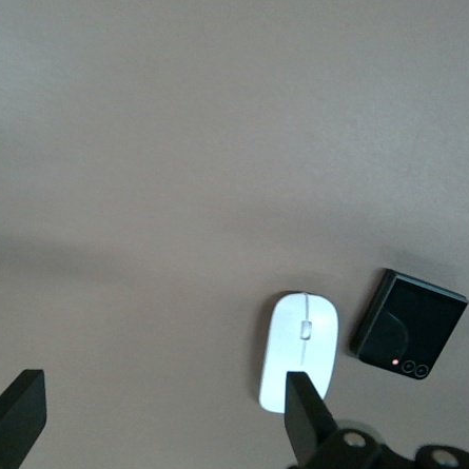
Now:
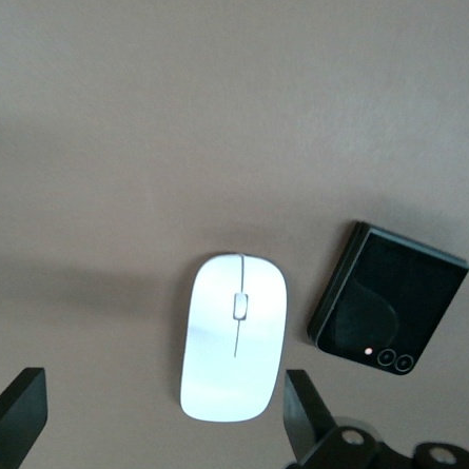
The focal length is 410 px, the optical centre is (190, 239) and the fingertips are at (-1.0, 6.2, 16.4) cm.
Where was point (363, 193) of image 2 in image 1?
[390, 249]
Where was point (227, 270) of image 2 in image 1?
[296, 305]
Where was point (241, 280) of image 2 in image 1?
[306, 312]
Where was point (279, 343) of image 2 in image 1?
[332, 356]
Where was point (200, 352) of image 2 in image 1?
[277, 362]
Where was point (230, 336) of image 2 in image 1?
[298, 351]
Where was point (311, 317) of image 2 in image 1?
[353, 337]
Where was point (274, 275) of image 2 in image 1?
[329, 308]
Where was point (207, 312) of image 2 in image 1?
[282, 334]
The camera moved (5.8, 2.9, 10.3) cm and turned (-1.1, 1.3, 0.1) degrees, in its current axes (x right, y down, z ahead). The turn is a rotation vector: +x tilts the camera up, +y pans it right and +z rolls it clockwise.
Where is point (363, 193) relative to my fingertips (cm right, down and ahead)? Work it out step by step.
Match in image 1: (390, 249)
Lens distortion: small
Without the rotation = (390, 249) rotated by (1.1, -1.3, -0.1) degrees = (379, 241)
Shift in y = 241 - 193 = 48 px
Pixels from centre = 241 - 239 = 2 px
Depth = (focal length * move down - pixels from centre * move ahead) / shift = (410 * 2.9 - 2 * 10.3) / 48 = (1189 - 20.6) / 48 = 1168.4 / 48 = 24.3 cm
Right of the camera = (x - centre x) * depth / focal length = (363 - 190) * 24.3 / 410 = 10.3 cm
Down from the camera = (y - centre y) * depth / focal length = (193 - 239) * 24.3 / 410 = -2.7 cm
Offset = (right, down, depth) - fingertips = (10.3, -2.7, 24.3) - (-1.0, 6.2, 16.4) = (11.3, -8.9, 7.9) cm
Would the fingertips close on that exact spot? no
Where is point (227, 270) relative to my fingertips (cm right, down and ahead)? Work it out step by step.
Match in image 1: (296, 305)
Lens distortion: small
Without the rotation = (296, 305) rotated by (1.1, -1.3, -0.1) degrees = (286, 296)
Shift in x = 286 - 227 = 59 px
Pixels from centre = 286 - 190 = 96 px
Depth = (focal length * move right - pixels from centre * move ahead) / shift = (410 * 5.8 - 96 * 10.3) / 59 = (2378 - 988.8) / 59 = 1389.2 / 59 = 23.5 cm
Right of the camera = (x - centre x) * depth / focal length = (227 - 190) * 23.5 / 410 = 2.1 cm
Down from the camera = (y - centre y) * depth / focal length = (270 - 239) * 23.5 / 410 = 1.8 cm
Offset = (right, down, depth) - fingertips = (2.1, 1.8, 23.5) - (-1.0, 6.2, 16.4) = (3.1, -4.4, 7.1) cm
Would the fingertips close on that exact spot? no
